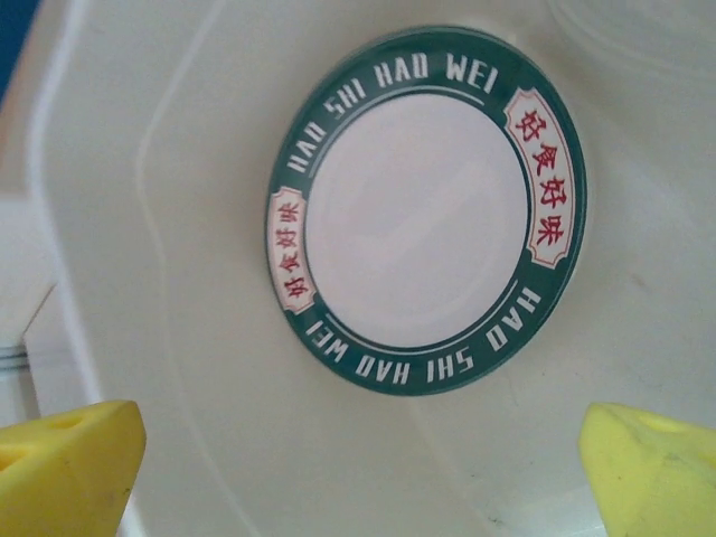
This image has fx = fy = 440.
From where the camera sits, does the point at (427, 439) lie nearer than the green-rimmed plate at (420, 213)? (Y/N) N
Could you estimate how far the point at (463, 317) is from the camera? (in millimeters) 219 mm
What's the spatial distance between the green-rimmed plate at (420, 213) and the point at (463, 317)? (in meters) 0.061 m
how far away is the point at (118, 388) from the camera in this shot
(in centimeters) 17.4 cm
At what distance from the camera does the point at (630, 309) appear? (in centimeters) 21.6 cm
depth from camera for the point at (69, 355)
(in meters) 0.593 m
